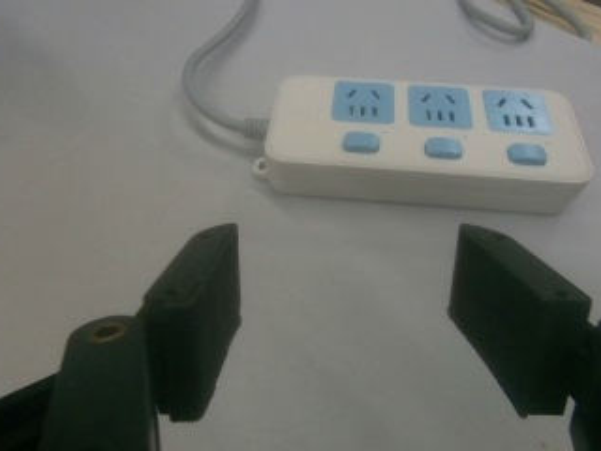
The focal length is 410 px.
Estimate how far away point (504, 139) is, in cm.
21.2
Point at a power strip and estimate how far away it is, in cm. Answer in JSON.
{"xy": [393, 141], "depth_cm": 21.2}
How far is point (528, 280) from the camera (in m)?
0.075
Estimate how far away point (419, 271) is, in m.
0.204
